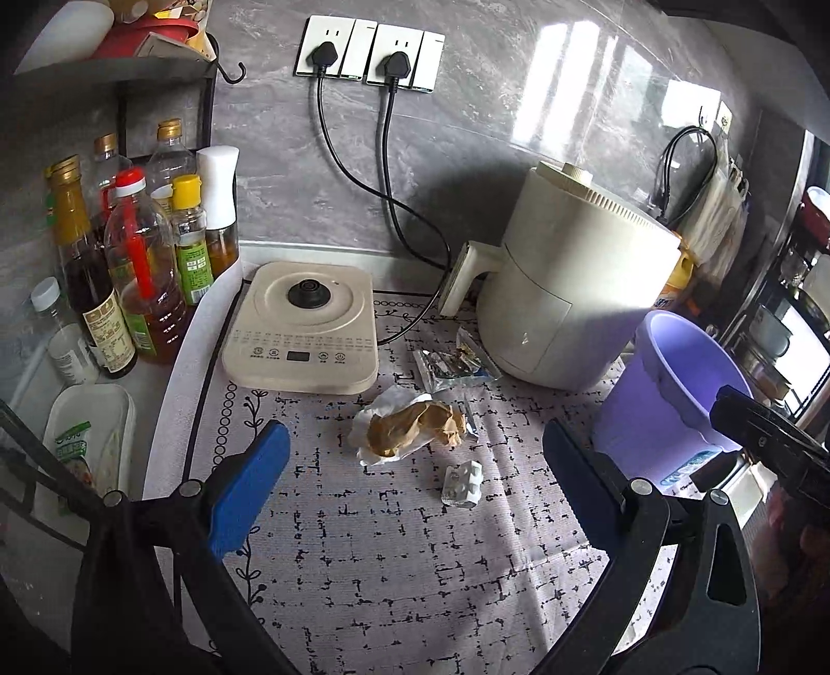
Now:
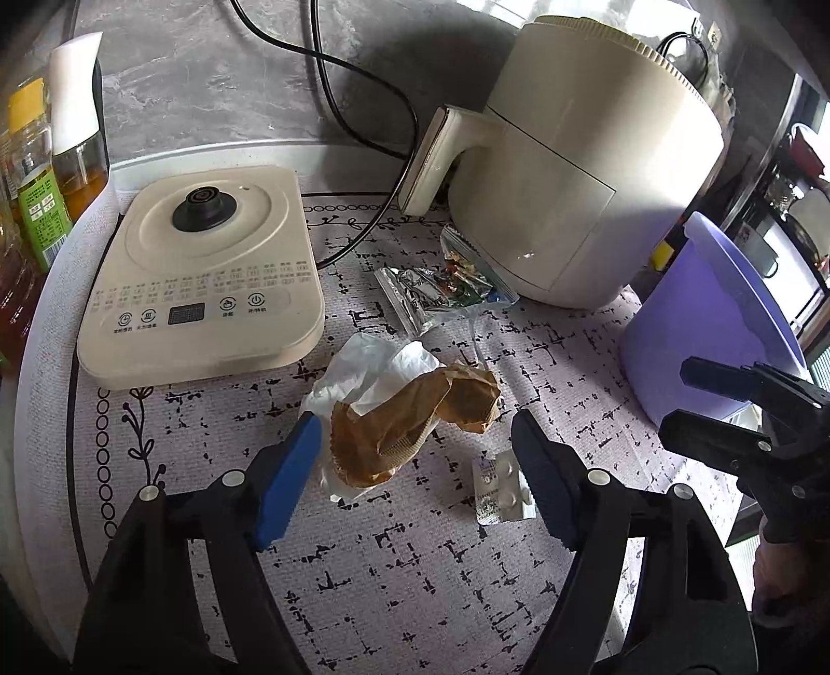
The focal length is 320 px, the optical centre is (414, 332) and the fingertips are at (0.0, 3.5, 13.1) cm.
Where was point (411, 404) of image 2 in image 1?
[407, 415]
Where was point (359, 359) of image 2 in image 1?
[392, 399]
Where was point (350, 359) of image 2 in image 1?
[387, 398]
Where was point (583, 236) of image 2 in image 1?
[552, 336]
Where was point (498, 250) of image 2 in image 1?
[496, 344]
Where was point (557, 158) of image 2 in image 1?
[531, 282]
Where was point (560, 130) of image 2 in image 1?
[535, 262]
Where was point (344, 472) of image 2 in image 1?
[371, 447]
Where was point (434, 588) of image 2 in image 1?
[405, 532]
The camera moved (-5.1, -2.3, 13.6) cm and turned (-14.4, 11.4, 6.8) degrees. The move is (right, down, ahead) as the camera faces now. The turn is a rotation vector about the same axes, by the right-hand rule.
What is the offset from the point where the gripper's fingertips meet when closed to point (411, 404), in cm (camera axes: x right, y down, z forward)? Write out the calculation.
Match in image 1: (407, 415)
Lens distortion: small
With the camera's turn undone = (407, 415) rotated by (14.4, -11.4, -6.8) degrees = (348, 338)
Parallax in y = 338 − 404 = -66 px
Pixels from centre = 338 − 332 = 6 px
Depth = (focal length × move down − pixels from centre × move ahead) ÷ parallax = (320 × (-2.3) − 6 × 13.6) ÷ (-66) = (-736 − 81.6) ÷ (-66) = -817.6 ÷ (-66) = 12.4 cm
Right of the camera = (x − centre x) × depth ÷ focal length = (411 − 414) × 12.4 ÷ 320 = -0.1 cm
Down from the camera = (y − centre y) × depth ÷ focal length = (404 − 332) × 12.4 ÷ 320 = 2.8 cm
Offset = (right, down, depth) − fingertips = (-0.1, 2.8, 12.4) − (0.0, 3.5, 13.1) = (-0.1, -0.7, -0.7) cm
Would closing now pinch that exact spot? yes
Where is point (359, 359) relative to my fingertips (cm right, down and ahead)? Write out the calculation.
Match in image 1: (392, 399)
Lens distortion: small
With the camera's turn undone = (392, 399) rotated by (14.4, -11.4, -6.8) degrees = (331, 324)
Parallax in y = 324 − 359 = -35 px
Pixels from centre = 324 − 332 = -8 px
Depth = (focal length × move down − pixels from centre × move ahead) ÷ parallax = (320 × (-2.3) − (-8) × 13.6) ÷ (-35) = (-736 − (-108.8)) ÷ (-35) = -627.2 ÷ (-35) = 17.9 cm
Right of the camera = (x − centre x) × depth ÷ focal length = (359 − 414) × 17.9 ÷ 320 = -3.1 cm
Down from the camera = (y − centre y) × depth ÷ focal length = (359 − 332) × 17.9 ÷ 320 = 1.5 cm
Offset = (right, down, depth) − fingertips = (-3.1, 1.5, 17.9) − (0.0, 3.5, 13.1) = (-3.1, -2.0, 4.8) cm
Would closing now pinch that exact spot? no
